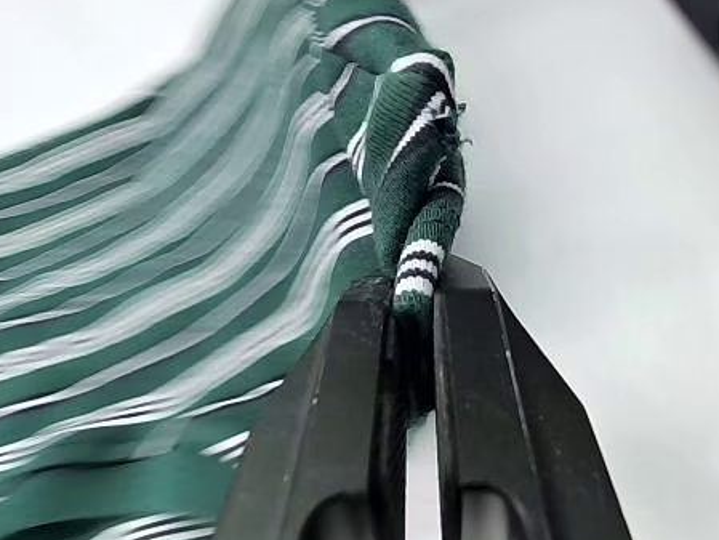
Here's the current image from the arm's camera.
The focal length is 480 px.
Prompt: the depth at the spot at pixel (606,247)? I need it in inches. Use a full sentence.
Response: The camera is separated from the spot at pixel (606,247) by 6.4 inches.

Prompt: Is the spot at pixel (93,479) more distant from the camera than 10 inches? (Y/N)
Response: N

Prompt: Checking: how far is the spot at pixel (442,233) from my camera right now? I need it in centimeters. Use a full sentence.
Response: The spot at pixel (442,233) has a depth from the camera of 8.1 centimeters.

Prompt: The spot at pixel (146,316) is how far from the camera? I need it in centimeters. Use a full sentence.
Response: The camera sees the spot at pixel (146,316) at a depth of 20.7 centimeters.

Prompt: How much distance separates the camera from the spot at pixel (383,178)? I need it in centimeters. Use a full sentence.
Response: The spot at pixel (383,178) lies at roughly 9.0 centimeters from the camera.

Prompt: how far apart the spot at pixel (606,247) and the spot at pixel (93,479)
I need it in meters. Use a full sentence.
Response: The spot at pixel (93,479) lies at a distance from the spot at pixel (606,247) of about 0.190 meters.

